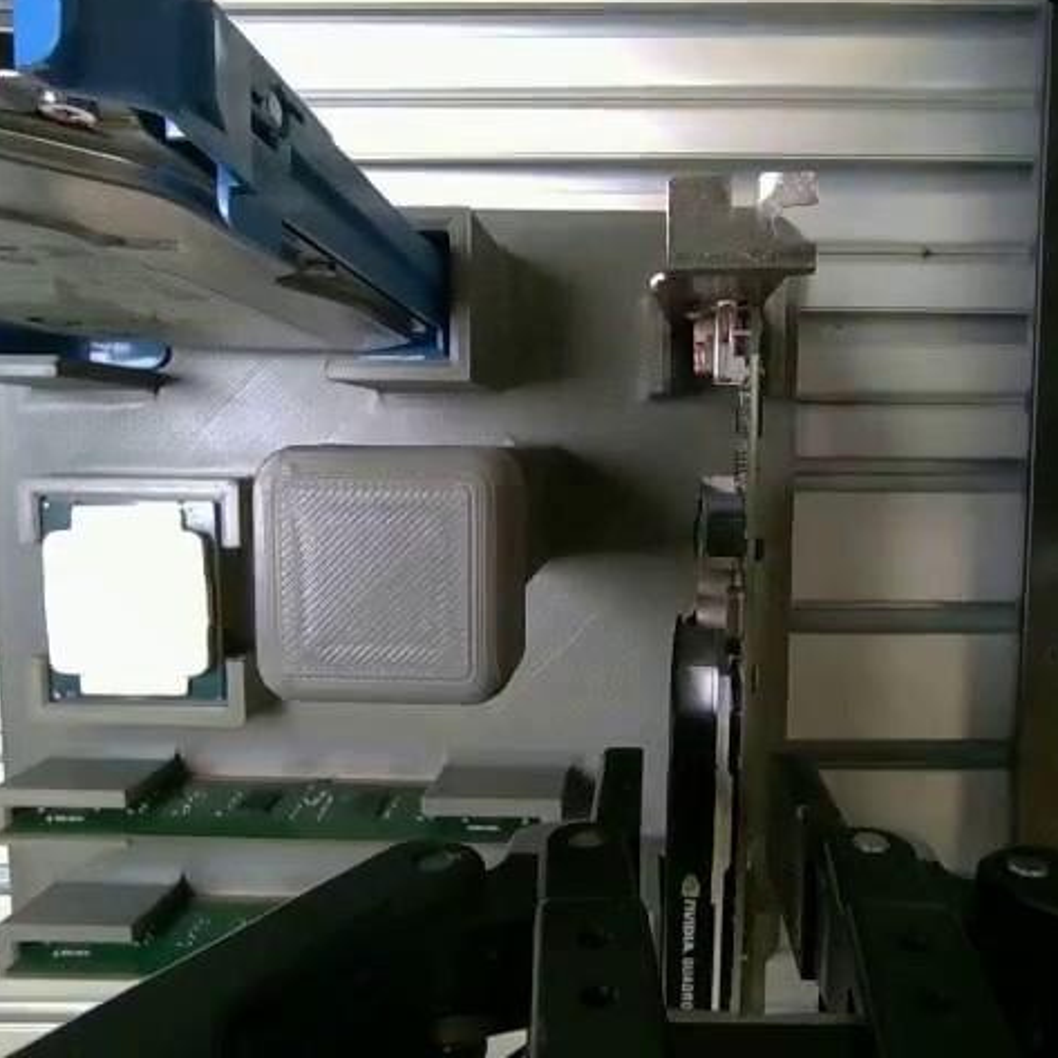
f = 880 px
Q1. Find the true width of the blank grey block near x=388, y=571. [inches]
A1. 1.2

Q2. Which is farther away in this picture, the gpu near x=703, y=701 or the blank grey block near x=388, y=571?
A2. gpu

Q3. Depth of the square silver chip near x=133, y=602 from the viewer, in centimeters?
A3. 22.4

